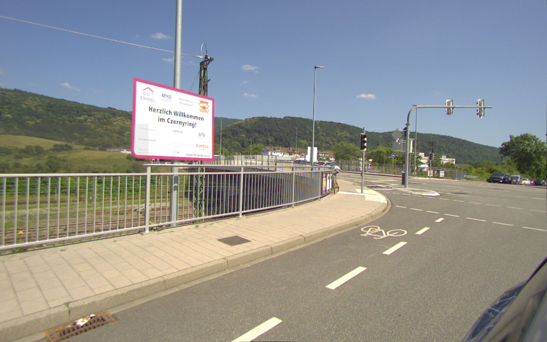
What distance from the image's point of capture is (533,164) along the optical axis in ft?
236

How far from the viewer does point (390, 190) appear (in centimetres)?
1684

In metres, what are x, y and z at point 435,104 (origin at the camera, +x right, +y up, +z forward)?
(11.03, 4.05, 18.84)

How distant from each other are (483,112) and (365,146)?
12.4 metres

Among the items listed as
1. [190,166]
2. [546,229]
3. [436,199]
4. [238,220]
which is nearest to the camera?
[190,166]

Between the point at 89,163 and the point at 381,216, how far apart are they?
24.9ft

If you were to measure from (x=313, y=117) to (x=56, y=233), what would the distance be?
31733mm

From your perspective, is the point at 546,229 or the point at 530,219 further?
the point at 530,219

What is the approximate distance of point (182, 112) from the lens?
6.29 meters

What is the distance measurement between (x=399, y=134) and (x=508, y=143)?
79026 millimetres

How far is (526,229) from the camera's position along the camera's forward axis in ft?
22.3

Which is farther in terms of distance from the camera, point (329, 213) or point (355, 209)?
point (355, 209)

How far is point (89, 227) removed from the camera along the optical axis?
36.2m

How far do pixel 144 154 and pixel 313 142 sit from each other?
1911 cm

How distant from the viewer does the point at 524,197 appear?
1395 cm

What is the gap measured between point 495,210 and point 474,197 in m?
4.67

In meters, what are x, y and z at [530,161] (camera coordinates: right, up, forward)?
(66.81, 1.64, 72.55)

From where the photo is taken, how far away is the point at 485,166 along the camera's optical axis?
5370 cm

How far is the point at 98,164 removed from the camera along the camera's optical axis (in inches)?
192

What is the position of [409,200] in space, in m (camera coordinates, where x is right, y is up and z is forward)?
(6.20, -1.39, 12.57)

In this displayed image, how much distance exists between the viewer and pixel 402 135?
18.1m

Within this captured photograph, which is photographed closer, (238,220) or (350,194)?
(350,194)

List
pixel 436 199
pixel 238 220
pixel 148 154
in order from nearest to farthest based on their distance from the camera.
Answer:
1. pixel 148 154
2. pixel 436 199
3. pixel 238 220
